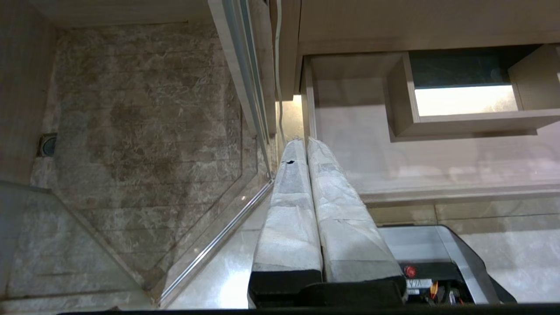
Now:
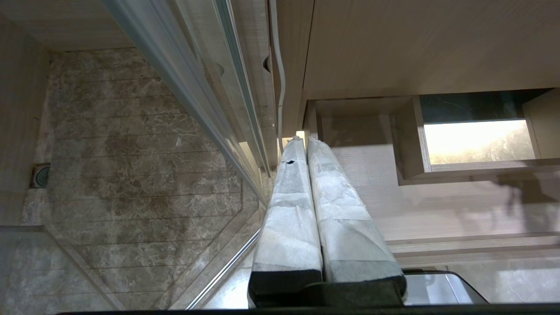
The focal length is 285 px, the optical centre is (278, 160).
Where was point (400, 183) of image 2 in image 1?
[391, 140]
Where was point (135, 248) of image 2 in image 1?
[138, 212]
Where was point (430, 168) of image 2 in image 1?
[419, 119]
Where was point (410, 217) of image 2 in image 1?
[402, 172]
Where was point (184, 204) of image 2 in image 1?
[186, 170]
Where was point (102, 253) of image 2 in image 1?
[106, 216]
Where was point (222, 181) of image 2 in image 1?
[222, 148]
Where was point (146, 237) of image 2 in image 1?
[149, 202]
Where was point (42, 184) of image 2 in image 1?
[49, 153]
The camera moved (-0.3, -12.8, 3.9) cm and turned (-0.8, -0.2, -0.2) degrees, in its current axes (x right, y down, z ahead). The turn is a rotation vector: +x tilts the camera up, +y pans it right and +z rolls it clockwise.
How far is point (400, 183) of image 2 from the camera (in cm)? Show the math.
Match in image 1: (391, 140)
Lens distortion: small
Corrected for the turn = (391, 140) rotated by (0.8, 0.2, 0.2) degrees = (392, 136)
Disparity in y = 136 − 183 = -47 px
Pixels from centre = 136 − 160 = -24 px
Depth = (focal length × move down − pixels from centre × move ahead) / disparity = (285 × (-12.8) − (-24) × 3.9) / (-47) = (-3648 − (-93.6)) / (-47) = -3554.4 / (-47) = 75.6 cm
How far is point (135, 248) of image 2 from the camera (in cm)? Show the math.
Match in image 1: (138, 212)
Lens distortion: small
Corrected for the turn = (138, 212) rotated by (0.8, 0.2, 0.2) degrees = (139, 207)
Disparity in y = 207 − 248 = -41 px
Pixels from centre = 207 − 160 = 47 px
Depth = (focal length × move down − pixels from centre × move ahead) / disparity = (285 × (-12.8) − 47 × 3.9) / (-41) = (-3648 − 183.3) / (-41) = -3831.3 / (-41) = 93.4 cm
